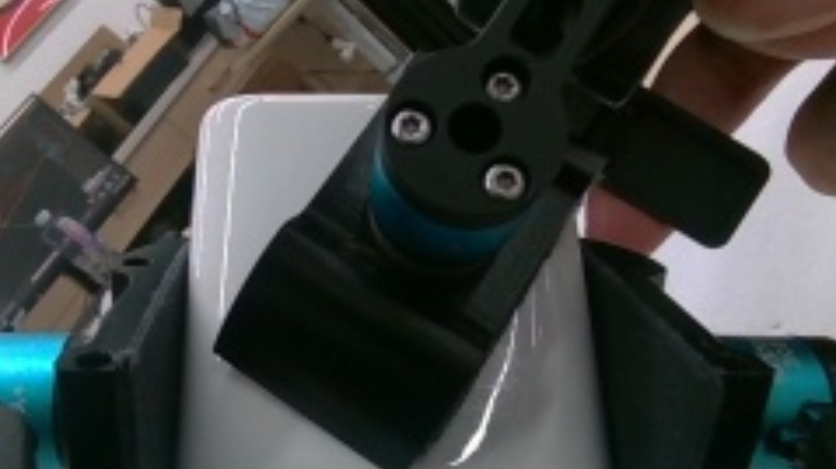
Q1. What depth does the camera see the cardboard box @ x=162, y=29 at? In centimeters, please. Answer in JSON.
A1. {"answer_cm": 301.2}

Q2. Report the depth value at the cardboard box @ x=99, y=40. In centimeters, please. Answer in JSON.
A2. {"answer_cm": 317.0}

